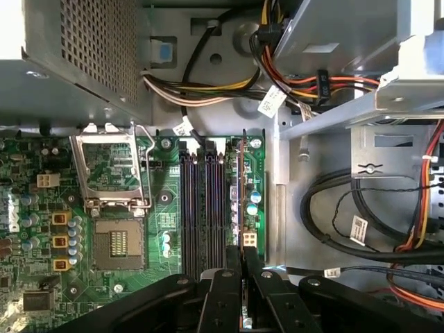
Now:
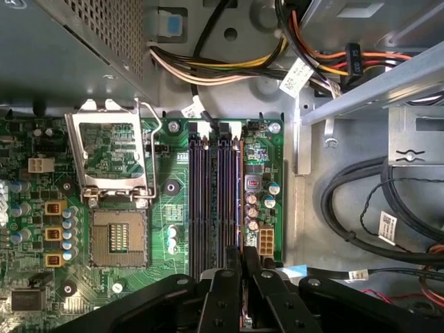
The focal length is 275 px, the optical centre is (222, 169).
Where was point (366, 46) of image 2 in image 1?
[334, 71]
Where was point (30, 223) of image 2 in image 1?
[38, 232]
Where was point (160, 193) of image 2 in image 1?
[155, 203]
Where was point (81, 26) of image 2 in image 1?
[87, 78]
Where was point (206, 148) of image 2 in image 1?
[195, 162]
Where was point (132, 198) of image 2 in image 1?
[130, 208]
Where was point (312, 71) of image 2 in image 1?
[286, 96]
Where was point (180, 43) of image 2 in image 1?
[170, 68]
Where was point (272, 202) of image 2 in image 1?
[255, 209]
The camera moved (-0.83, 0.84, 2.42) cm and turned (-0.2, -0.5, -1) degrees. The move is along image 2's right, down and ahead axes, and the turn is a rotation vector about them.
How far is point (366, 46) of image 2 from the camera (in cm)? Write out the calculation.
Match in image 1: (334, 71)
Lens distortion: small
With the camera's turn undone = (334, 71) rotated by (0.2, 0.5, 1) degrees = (339, 72)
Shift in x = 339 - 366 = -27 px
Pixels from centre = 339 - 222 = 117 px
Depth = (focal length * move right - pixels from centre * move ahead) / shift = (275 * (-0.83) - 117 * 2.42) / (-27) = (-228.25 - 283.14) / (-27) = -511.39 / (-27) = 18.9 cm
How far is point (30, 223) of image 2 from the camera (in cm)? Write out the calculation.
Match in image 1: (38, 232)
Lens distortion: small
With the camera's turn undone = (38, 232) rotated by (0.2, 0.5, 1) degrees = (41, 227)
Shift in x = 41 - 30 = 11 px
Pixels from centre = 41 - 222 = -181 px
Depth = (focal length * move right - pixels from centre * move ahead) / shift = (275 * (-0.83) - (-181) * 2.42) / 11 = (-228.25 - (-438.02)) / 11 = 209.77 / 11 = 19.1 cm
